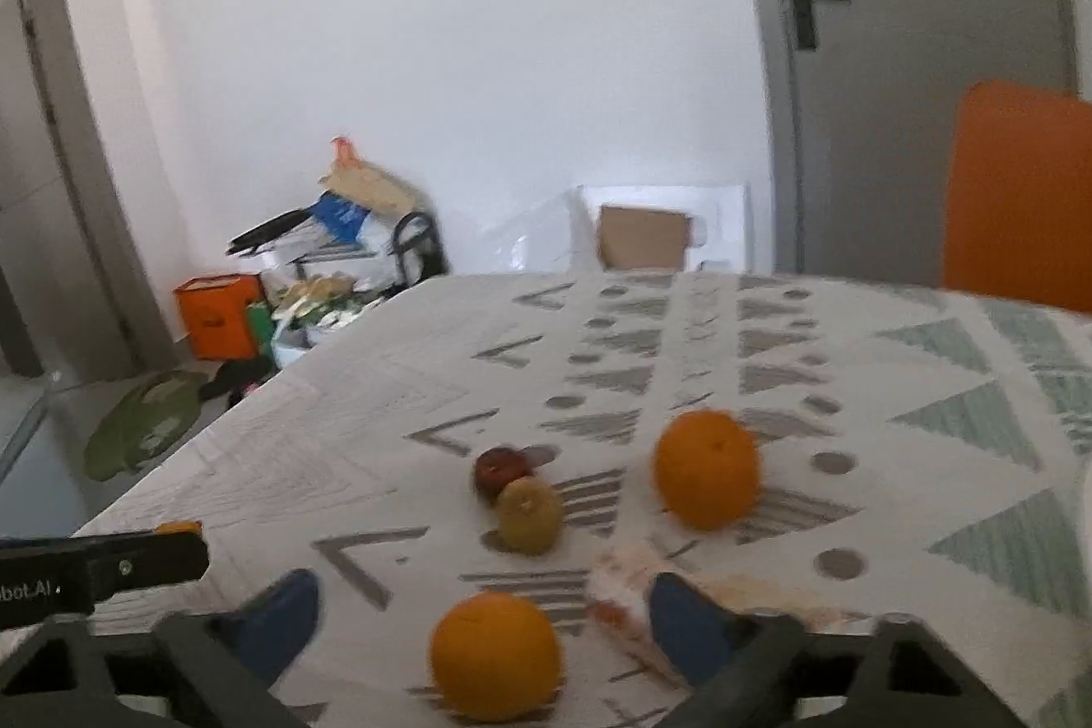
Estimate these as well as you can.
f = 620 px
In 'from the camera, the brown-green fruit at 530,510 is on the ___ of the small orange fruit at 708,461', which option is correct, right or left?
left

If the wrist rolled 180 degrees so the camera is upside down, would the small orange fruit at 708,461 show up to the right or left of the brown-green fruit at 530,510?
left

